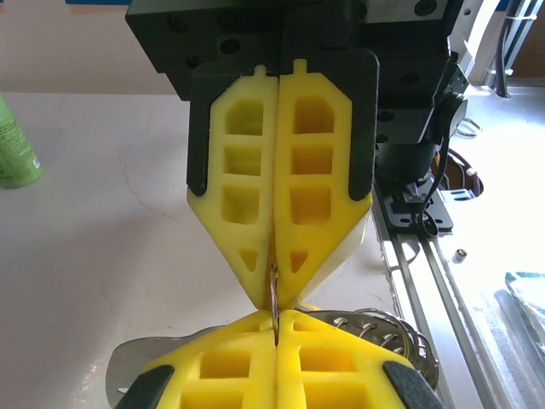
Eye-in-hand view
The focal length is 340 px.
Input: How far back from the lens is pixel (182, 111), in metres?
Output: 0.555 m
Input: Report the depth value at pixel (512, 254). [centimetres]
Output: 33.5 cm
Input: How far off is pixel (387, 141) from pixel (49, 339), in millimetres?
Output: 294 mm
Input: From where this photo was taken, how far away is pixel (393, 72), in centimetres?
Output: 11.4 cm
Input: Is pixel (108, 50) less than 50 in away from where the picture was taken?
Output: yes
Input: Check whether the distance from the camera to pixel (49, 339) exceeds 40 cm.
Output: no
